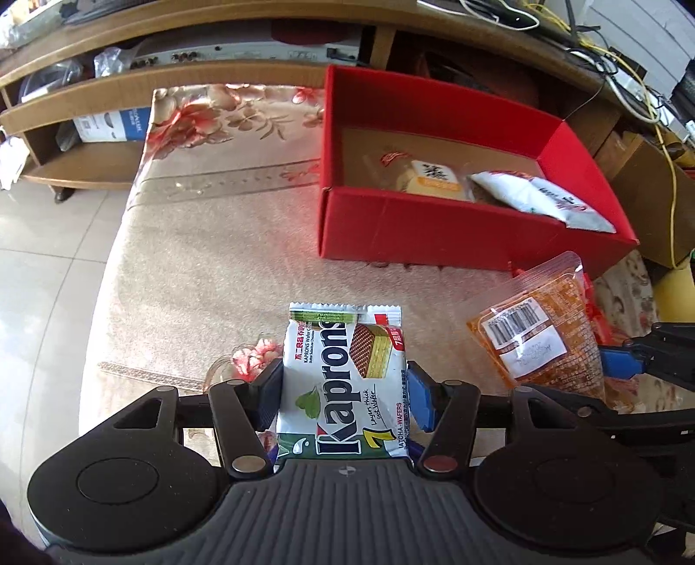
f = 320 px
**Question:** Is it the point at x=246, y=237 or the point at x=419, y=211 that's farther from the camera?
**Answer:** The point at x=246, y=237

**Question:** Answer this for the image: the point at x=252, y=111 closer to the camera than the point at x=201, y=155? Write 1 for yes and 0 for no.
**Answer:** 0

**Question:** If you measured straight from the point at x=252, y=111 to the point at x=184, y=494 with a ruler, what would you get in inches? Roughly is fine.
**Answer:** 15 inches

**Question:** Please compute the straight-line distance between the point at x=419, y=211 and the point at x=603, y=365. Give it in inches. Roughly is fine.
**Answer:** 6 inches

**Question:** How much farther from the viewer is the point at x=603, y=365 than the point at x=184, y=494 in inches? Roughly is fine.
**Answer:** 4 inches

